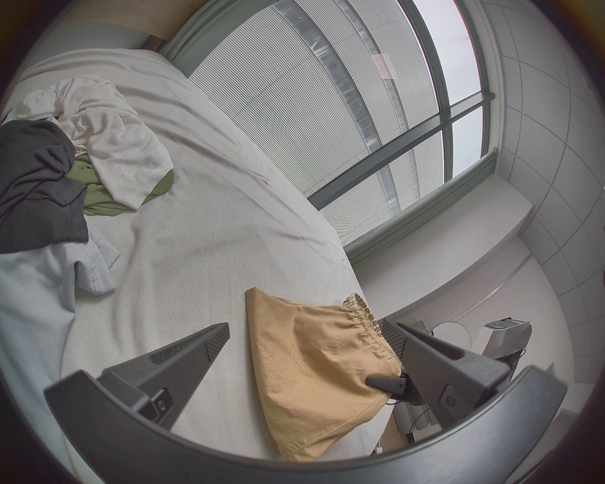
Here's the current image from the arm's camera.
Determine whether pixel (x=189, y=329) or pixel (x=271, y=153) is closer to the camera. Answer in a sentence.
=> Pixel (x=189, y=329) is closer to the camera.
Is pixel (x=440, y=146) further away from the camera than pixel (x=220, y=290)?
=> Yes
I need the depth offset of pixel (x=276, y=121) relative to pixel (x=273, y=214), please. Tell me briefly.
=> Roughly 38.6 centimetres.
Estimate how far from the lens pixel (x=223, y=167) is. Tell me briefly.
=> Estimated at 41.7 centimetres.
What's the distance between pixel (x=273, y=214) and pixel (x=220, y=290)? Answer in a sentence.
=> It's about 35.9 centimetres.
